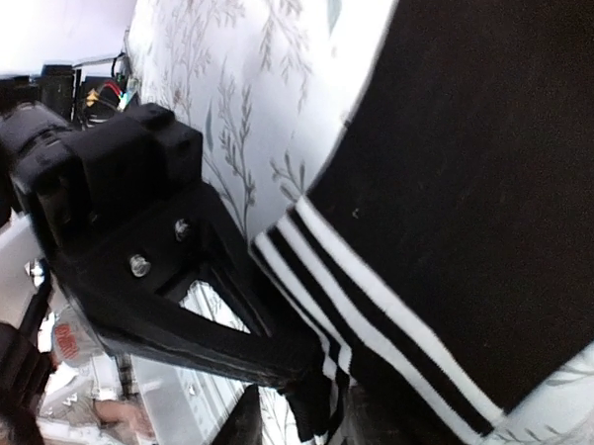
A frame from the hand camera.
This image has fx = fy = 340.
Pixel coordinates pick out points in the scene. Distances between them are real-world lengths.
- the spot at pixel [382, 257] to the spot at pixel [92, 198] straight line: 0.090m
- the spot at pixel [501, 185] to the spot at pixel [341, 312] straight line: 0.056m
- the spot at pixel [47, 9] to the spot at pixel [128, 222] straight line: 0.599m
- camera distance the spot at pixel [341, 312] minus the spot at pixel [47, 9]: -0.297m
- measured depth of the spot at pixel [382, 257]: 0.086m
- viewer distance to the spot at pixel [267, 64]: 0.130m
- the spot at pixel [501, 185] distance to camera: 0.061m
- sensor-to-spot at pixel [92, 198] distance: 0.095m
